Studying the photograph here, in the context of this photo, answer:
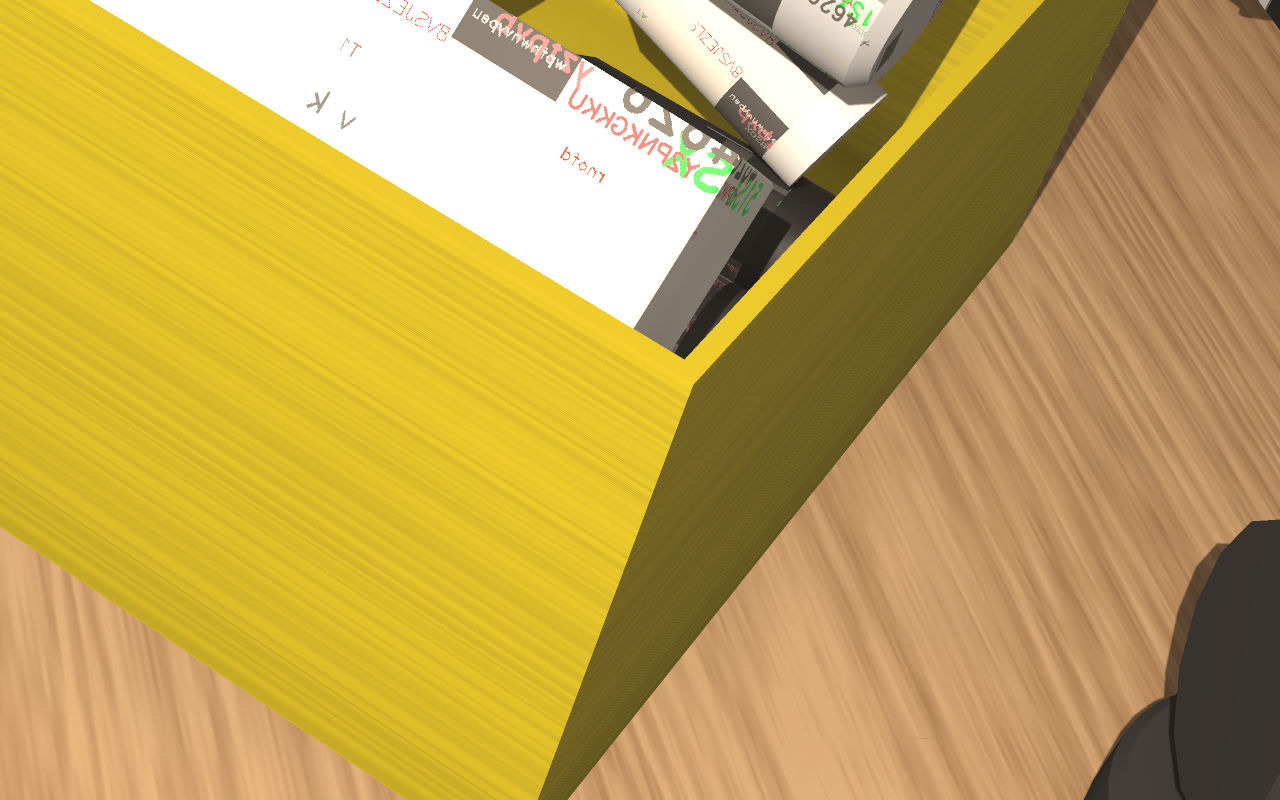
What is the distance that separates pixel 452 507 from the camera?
24.90 inches

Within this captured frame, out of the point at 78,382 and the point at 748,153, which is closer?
the point at 78,382

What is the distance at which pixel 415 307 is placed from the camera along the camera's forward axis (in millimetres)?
596

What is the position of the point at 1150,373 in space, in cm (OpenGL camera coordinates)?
(21.0, 1.1, -95.1)

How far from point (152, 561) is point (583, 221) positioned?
17.3 cm

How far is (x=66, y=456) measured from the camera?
2.343 ft

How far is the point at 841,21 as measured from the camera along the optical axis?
76.8 cm

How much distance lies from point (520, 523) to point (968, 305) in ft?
1.24

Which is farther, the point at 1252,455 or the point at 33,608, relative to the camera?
the point at 1252,455

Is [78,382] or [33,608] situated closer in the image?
[78,382]

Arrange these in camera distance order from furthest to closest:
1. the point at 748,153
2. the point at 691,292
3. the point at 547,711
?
the point at 748,153 → the point at 691,292 → the point at 547,711

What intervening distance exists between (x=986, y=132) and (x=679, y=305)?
0.12 meters

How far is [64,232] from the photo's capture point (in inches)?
25.73

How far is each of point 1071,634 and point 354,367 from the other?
33.3 cm

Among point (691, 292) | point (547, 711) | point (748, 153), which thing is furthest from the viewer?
point (748, 153)

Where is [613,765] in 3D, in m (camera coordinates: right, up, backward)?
(-0.009, -0.119, -0.750)

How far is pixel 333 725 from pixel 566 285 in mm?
157

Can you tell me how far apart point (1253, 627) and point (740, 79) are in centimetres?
28.0

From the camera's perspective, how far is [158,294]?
64.7cm

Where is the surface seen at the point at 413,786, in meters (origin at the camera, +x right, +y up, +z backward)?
(-0.070, -0.120, -0.716)

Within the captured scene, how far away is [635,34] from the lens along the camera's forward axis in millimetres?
1019

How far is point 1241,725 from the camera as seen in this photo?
0.69 m

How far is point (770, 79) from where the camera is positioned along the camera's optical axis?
0.84 m
